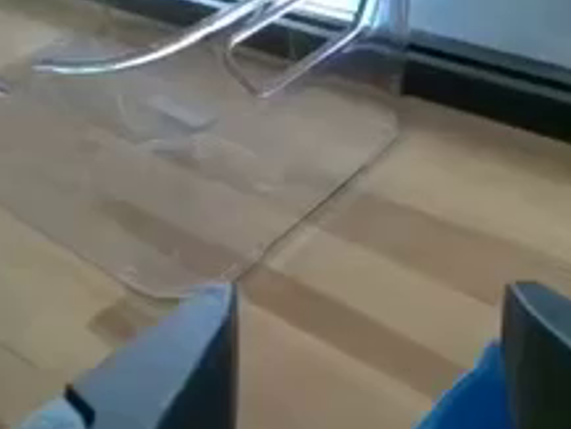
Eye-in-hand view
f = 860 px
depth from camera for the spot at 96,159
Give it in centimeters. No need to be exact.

about 29 cm

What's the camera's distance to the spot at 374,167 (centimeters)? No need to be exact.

about 37 cm

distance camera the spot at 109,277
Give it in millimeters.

about 338 mm

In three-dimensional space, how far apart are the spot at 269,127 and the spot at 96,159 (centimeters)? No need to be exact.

about 6 cm

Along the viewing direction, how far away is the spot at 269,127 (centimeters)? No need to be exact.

about 31 cm

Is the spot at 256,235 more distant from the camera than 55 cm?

no

